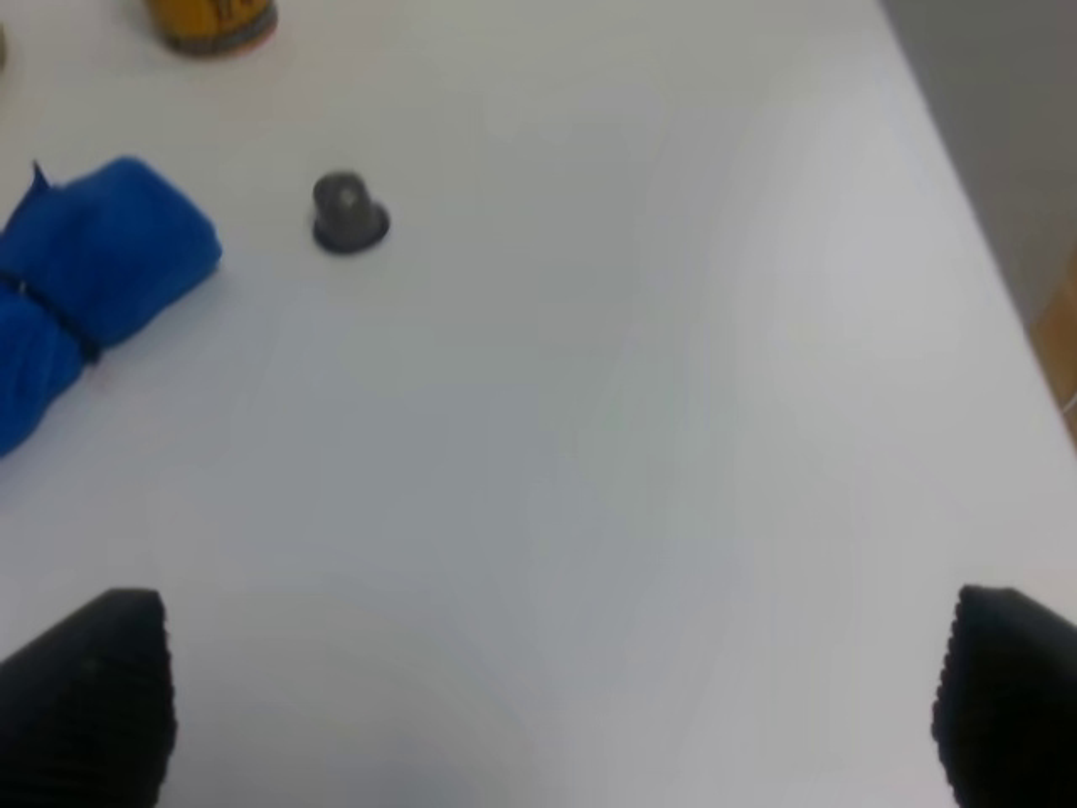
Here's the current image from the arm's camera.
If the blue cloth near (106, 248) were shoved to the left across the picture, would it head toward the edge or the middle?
The edge
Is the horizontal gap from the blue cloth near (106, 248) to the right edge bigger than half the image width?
Yes
